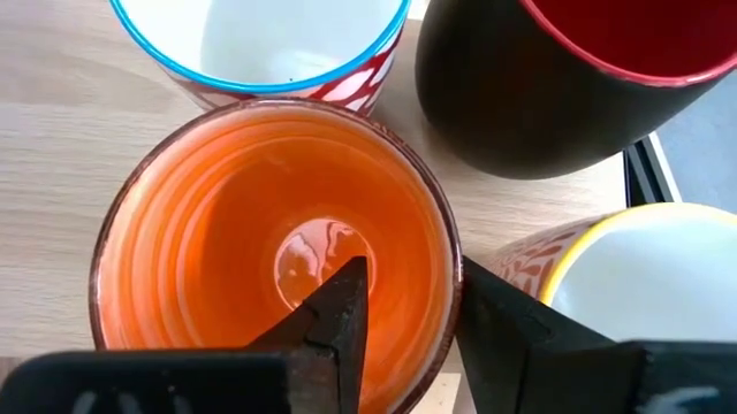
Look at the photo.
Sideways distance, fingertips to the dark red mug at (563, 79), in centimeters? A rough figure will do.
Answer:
right: 4 cm
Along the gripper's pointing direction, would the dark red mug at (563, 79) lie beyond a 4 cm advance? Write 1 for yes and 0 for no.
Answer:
0
